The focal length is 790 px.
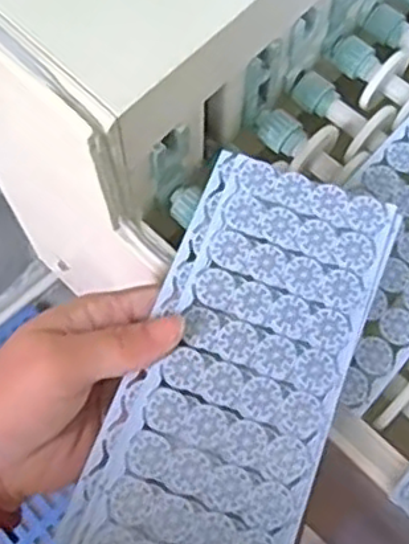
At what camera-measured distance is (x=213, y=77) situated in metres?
0.376

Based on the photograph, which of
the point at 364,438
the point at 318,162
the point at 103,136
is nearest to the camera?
the point at 103,136

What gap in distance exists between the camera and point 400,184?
417 millimetres

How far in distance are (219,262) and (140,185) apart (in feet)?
0.218

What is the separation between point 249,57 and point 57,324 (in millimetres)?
162

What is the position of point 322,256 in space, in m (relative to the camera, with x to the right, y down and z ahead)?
(0.054, -0.008, 0.367)

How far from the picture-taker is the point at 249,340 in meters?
0.355

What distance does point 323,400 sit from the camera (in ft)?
1.138

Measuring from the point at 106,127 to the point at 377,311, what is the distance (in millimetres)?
162

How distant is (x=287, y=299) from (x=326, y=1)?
0.169 m

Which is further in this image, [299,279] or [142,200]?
[142,200]

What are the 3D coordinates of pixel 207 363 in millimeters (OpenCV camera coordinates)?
(1, 39, 352)

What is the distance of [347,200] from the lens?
37.4 centimetres

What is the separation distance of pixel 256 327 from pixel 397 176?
0.126 meters

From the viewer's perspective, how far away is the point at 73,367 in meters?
0.334

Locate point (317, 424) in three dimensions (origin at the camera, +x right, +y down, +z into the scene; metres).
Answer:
(0.048, 0.063, 0.344)

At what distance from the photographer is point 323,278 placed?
363 mm

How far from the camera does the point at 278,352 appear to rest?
35.3 cm

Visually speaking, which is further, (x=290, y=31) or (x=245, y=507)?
(x=290, y=31)

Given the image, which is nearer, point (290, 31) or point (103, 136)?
point (103, 136)

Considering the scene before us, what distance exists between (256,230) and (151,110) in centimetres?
7.5

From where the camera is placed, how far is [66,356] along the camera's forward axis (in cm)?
33.3

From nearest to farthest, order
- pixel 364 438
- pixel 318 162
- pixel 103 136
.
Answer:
pixel 103 136
pixel 364 438
pixel 318 162
